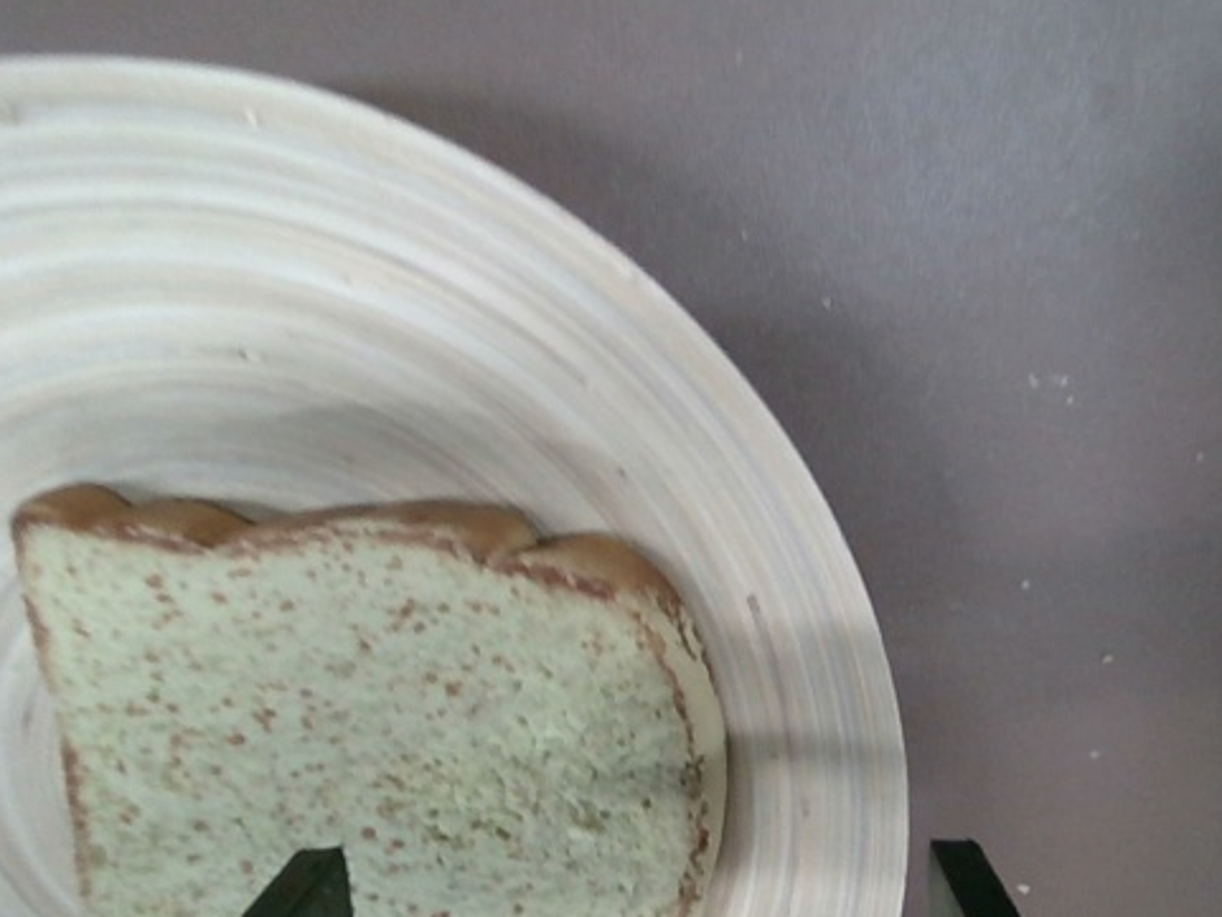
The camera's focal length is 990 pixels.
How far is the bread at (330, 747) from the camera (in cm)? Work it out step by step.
Physical size ≈ 14.0 cm
Edge pixels: (62, 734), (724, 766)
Size in the image = √((724 - 62)² + (766 - 734)²) = 663 px
Depth = focal length · physical size / size in the image = 990 · 14.0 / 663 = 20.9 cm
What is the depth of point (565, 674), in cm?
19.3
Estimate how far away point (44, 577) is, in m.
0.20
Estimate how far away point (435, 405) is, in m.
0.20
